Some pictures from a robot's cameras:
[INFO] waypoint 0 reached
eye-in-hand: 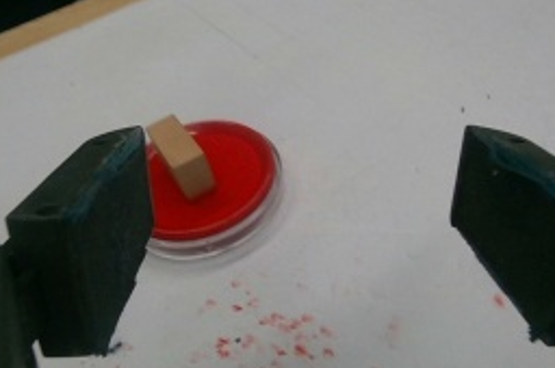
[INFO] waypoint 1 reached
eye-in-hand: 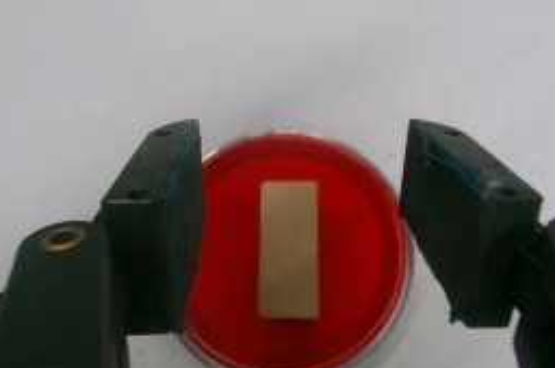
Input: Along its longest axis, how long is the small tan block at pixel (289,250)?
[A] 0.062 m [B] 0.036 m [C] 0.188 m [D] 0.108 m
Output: B
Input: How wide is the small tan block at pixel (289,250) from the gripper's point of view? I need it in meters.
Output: 0.014 m.
